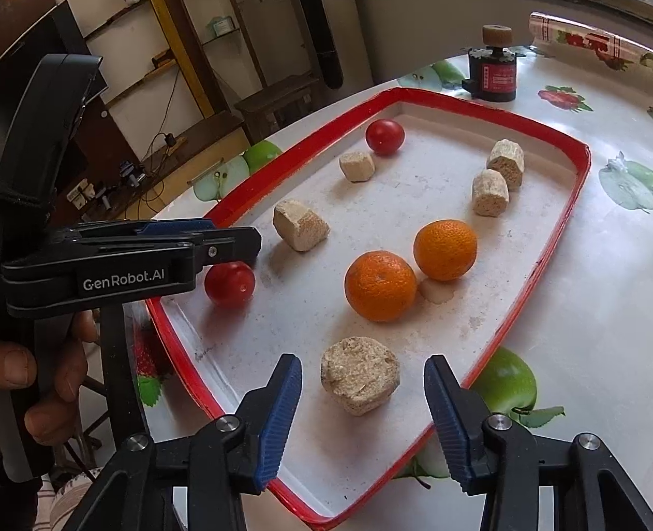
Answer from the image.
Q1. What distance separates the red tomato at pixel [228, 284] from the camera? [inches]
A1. 7.2 inches

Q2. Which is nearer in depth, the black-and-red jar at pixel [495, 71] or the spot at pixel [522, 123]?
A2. the spot at pixel [522, 123]

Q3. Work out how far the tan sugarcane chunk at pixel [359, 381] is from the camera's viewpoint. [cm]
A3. 12.5 centimetres

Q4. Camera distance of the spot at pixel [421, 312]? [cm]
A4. 16.5 centimetres

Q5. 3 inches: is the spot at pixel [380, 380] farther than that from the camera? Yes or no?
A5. yes

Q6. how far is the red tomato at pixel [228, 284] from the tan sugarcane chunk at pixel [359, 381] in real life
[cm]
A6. 10.0 centimetres

